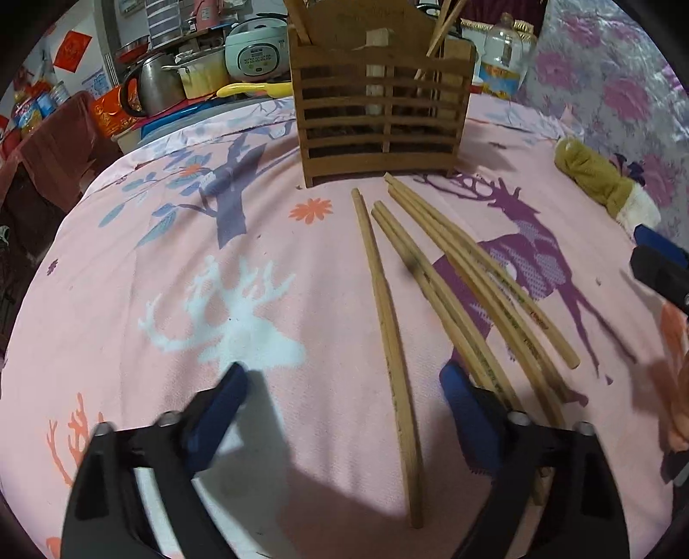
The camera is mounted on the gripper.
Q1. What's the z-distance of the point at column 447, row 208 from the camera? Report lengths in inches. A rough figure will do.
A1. 7 in

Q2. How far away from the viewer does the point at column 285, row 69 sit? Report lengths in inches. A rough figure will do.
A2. 22 in

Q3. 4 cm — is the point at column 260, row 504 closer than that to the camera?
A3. no

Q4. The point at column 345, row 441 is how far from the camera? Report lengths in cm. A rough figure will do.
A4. 10 cm

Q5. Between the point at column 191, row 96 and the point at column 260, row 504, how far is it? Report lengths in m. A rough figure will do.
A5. 0.95 m

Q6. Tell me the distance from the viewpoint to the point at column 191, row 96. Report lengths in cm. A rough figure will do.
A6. 54 cm

